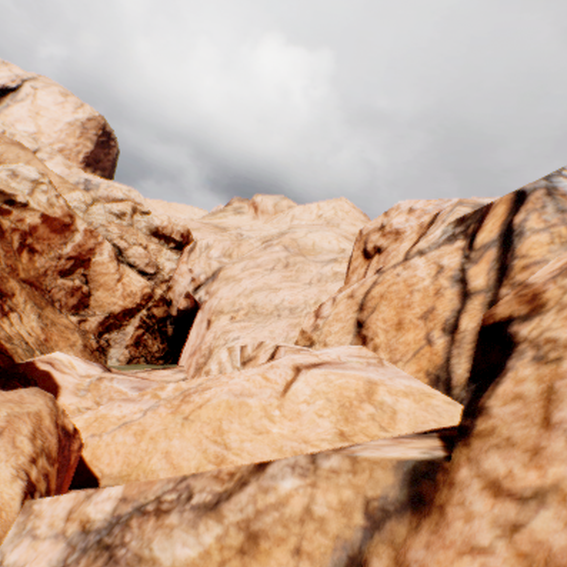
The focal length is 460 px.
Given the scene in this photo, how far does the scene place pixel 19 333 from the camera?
70.2 feet

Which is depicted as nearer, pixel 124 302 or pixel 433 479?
pixel 433 479

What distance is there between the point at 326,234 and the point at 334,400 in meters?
17.1

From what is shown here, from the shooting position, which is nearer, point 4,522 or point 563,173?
point 4,522

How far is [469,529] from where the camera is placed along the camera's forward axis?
11.5 ft

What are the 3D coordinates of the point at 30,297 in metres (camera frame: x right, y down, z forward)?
(-12.59, 0.88, 23.22)

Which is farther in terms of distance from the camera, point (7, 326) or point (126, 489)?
point (7, 326)

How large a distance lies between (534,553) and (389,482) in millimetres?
1749

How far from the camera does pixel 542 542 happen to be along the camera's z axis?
2.91 meters

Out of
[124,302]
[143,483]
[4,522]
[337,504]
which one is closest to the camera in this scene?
[337,504]

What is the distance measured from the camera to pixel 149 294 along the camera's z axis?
29.3 meters

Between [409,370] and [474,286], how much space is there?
2.86 m

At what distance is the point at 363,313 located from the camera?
51.4 feet

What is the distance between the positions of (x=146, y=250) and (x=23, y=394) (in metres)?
23.4

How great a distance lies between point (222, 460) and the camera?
10.3 metres

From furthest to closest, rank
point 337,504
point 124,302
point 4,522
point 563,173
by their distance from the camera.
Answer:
point 124,302 > point 563,173 > point 4,522 > point 337,504

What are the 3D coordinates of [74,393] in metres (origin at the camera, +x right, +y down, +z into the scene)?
(-7.93, 4.27, 17.13)

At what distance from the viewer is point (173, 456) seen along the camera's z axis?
10810 millimetres

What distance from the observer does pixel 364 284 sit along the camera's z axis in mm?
16921

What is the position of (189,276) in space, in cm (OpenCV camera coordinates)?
(-576, -23, 2857)

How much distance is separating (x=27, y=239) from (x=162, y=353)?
10970 millimetres

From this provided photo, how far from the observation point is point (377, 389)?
445 inches

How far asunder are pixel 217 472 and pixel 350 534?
203 cm
